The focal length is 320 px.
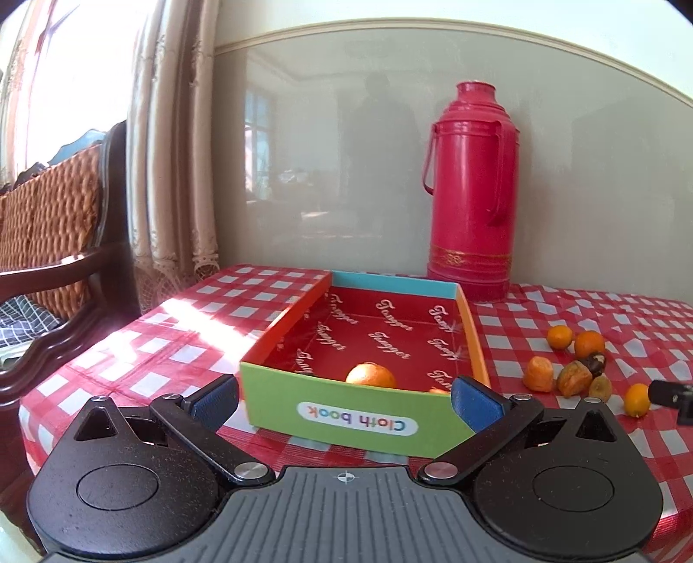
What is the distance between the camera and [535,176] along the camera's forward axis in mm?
536

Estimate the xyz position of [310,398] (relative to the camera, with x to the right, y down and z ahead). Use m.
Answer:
(-0.023, 0.063, 0.199)

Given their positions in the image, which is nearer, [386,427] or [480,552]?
[480,552]

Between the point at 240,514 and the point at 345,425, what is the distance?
16.3 centimetres

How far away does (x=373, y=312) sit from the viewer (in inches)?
16.69

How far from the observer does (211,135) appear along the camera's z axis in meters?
0.65

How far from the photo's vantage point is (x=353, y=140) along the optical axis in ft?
1.96

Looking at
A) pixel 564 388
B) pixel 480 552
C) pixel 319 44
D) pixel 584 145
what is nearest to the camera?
pixel 480 552

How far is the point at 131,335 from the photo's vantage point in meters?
0.35

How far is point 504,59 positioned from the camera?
0.47m

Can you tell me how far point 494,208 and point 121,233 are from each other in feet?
2.64

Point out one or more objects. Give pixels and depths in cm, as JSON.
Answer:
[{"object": "cardboard box", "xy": [347, 418], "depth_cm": 19.9}]

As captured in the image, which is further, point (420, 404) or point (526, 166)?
point (526, 166)

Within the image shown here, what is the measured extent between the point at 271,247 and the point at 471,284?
440 mm

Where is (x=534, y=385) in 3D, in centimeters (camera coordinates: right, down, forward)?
(18.0, 8.3, 26.4)

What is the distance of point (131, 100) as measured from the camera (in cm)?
51.7

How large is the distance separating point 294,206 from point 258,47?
407 millimetres

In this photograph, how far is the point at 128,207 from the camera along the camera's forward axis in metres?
0.58
